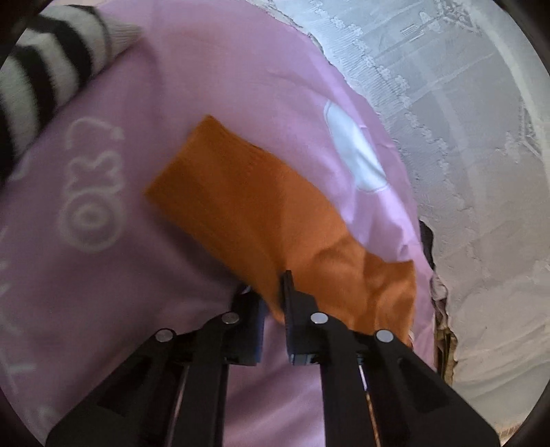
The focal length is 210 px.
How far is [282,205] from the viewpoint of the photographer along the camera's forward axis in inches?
4.91

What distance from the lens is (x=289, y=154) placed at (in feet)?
0.483

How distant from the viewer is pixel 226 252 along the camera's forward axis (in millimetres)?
91

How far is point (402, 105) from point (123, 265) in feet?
2.228

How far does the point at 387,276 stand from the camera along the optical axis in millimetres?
183

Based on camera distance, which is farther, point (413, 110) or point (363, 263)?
point (413, 110)

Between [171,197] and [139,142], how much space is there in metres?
0.029

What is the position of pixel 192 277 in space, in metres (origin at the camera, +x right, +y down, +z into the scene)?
(-0.033, 0.021, 0.081)

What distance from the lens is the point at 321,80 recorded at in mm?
277

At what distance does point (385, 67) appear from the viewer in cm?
41.7

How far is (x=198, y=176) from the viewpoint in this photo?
0.292 feet

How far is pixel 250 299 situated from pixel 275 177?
73mm

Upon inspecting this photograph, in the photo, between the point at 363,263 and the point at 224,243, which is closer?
the point at 224,243

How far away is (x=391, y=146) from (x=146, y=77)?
0.526 m

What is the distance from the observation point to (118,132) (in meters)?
0.064

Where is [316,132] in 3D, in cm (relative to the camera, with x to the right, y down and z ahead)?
(4.3, -9.2, 19.1)

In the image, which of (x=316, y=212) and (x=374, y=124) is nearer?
(x=316, y=212)

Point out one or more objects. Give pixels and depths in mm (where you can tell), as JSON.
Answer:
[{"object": "pink blanket", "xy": [103, 292], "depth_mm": 53}, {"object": "black-and-white striped garment", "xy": [45, 76]}, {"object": "small orange knit sweater", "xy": [261, 206], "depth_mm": 114}]
